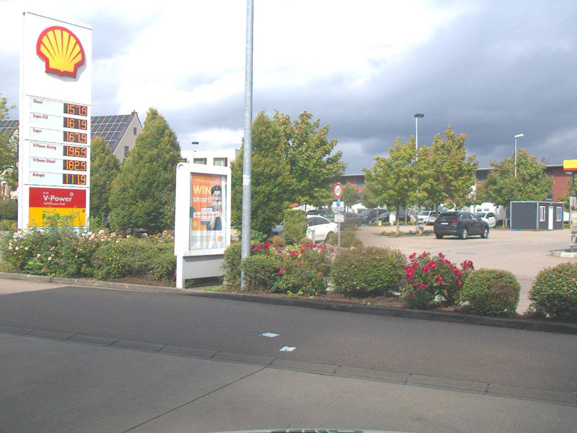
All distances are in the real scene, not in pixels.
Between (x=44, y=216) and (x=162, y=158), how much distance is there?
52.1 ft

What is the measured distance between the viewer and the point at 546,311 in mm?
8828

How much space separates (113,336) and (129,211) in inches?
1011

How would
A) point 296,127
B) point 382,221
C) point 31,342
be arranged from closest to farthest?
point 31,342, point 296,127, point 382,221

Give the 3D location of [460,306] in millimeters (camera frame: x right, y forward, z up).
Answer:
(2809, 9534, -1397)

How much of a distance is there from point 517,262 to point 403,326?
13738mm

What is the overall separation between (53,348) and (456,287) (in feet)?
20.1

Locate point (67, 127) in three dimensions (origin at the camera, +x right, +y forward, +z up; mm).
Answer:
(-6644, 17482, 2547)

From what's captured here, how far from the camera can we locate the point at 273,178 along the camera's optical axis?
2649cm

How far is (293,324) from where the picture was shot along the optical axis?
849cm

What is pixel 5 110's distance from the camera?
62.6m

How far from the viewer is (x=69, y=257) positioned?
14.1 m

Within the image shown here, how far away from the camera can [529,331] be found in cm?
813

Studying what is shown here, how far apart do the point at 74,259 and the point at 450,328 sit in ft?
31.0

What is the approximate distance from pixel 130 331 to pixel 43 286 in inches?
241

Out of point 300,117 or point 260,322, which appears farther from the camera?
point 300,117

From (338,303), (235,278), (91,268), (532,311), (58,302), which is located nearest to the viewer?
(532,311)

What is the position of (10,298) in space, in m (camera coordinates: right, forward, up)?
(-5.35, 11.21, -1.50)

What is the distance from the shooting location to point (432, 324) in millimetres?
8623

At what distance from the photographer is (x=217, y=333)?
25.7 feet

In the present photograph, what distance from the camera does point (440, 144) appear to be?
42152 mm

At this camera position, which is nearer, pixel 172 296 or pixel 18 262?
pixel 172 296

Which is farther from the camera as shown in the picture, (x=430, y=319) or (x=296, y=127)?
(x=296, y=127)
